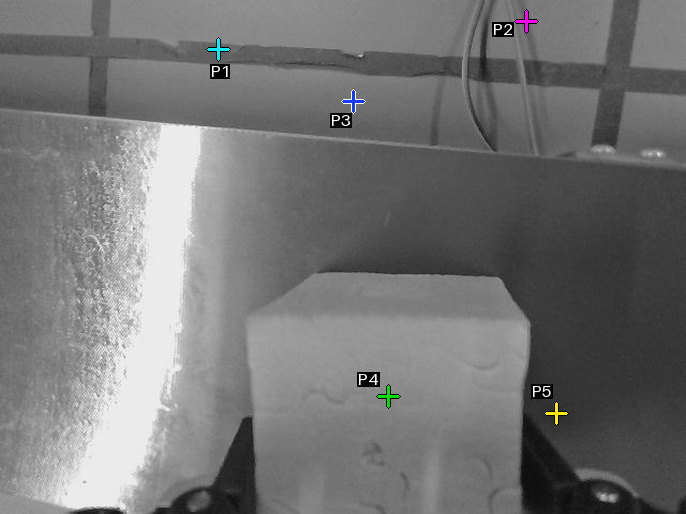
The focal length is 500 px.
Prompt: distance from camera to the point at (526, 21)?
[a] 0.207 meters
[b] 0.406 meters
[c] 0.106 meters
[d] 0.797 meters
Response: a

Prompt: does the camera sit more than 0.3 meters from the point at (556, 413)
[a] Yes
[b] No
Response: b

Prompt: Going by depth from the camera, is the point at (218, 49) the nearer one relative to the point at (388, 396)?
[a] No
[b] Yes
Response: a

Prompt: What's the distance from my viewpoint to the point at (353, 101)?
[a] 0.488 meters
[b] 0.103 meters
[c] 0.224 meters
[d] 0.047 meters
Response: c

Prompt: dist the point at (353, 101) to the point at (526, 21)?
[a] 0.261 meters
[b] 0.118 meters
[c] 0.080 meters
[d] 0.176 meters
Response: c

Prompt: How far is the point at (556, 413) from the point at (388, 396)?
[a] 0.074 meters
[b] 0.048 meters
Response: a

